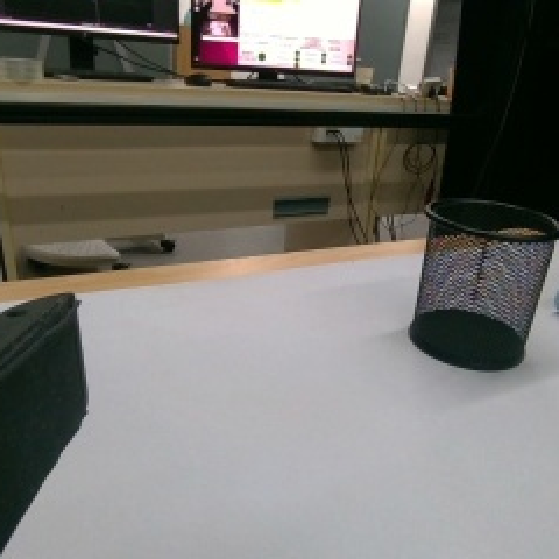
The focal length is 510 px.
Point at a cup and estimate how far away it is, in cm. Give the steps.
Position in the image: (490, 238)
Edges: (421, 277), (538, 292)
Size in the image = sqrt((538 - 421)^2 + (292 - 277)^2) = 118 px
Real size: about 7.5 cm
Distance from the camera = focal length * real size / size in the image = 510 * 7.5 / 118 = 32.4 cm
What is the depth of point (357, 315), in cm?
41.4
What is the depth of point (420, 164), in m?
1.834
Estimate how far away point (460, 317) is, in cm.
33.7
